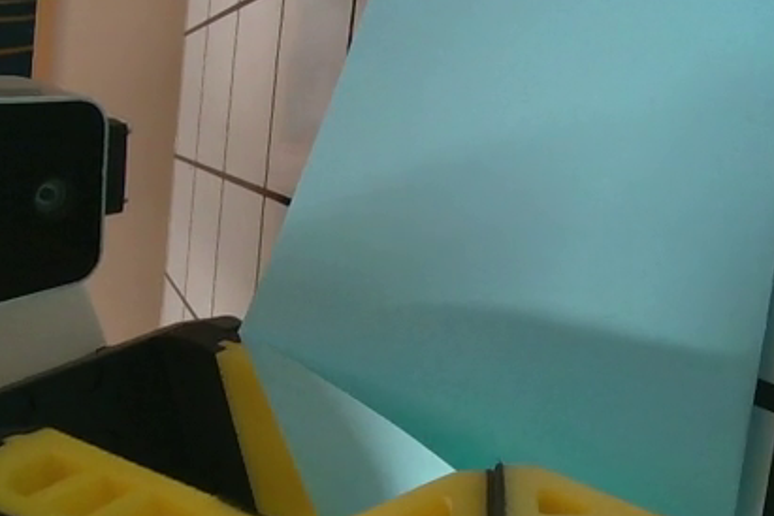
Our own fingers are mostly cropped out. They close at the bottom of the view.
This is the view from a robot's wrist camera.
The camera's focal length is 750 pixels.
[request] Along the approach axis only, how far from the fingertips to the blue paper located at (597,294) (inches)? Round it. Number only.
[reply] 2
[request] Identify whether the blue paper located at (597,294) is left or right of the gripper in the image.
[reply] right
